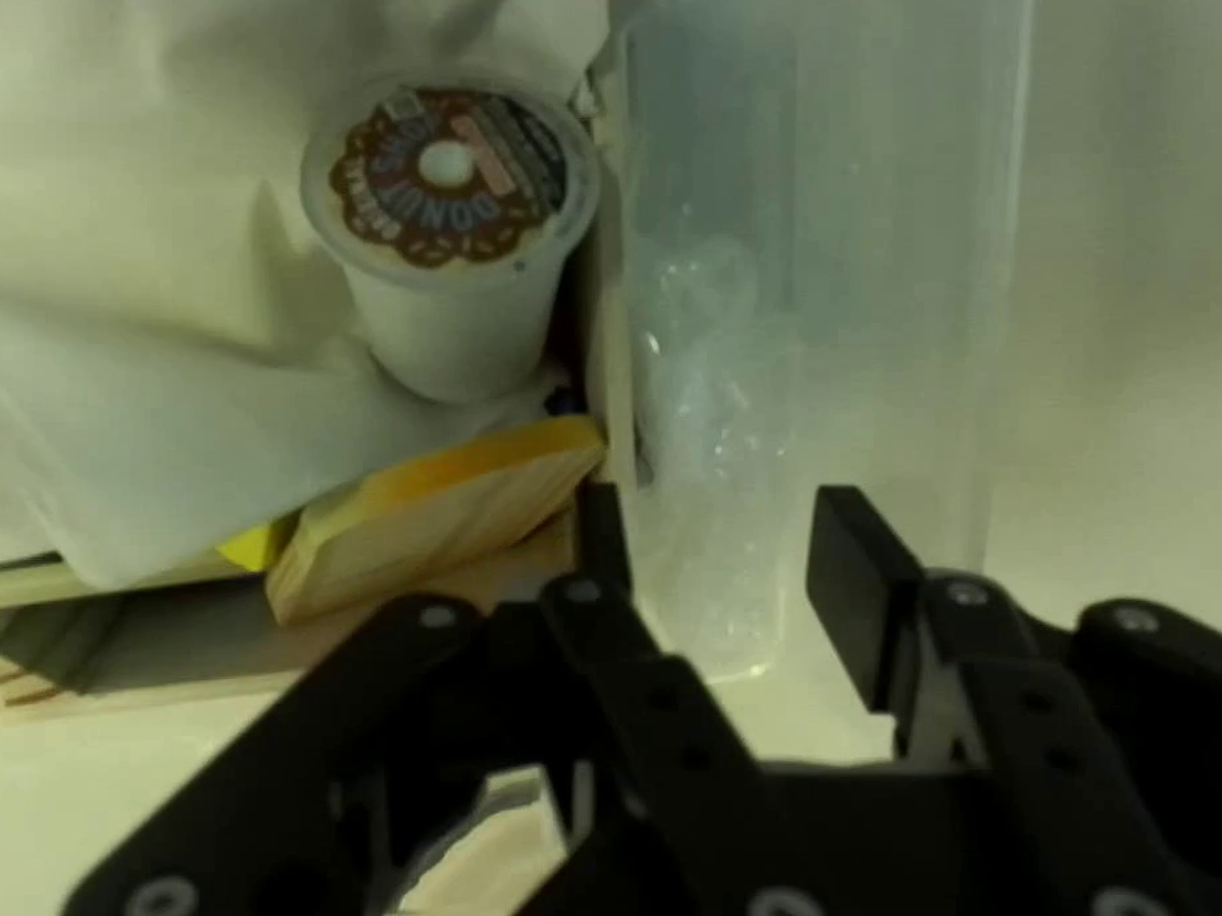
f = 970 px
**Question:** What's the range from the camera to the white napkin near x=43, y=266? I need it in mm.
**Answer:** Maybe 154 millimeters.

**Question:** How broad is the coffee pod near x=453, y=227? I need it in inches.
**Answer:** Just about 1.8 inches.

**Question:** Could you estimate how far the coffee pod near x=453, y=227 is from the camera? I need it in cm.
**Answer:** About 15.6 centimeters.

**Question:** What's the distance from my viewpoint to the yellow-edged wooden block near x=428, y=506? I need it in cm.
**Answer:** It's roughly 17.0 centimeters from the lens.

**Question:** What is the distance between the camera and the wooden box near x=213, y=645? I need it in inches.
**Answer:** The depth is 7.9 inches.

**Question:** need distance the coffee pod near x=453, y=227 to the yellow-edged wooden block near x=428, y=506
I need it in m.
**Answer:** That's roughly 0.048 meters.

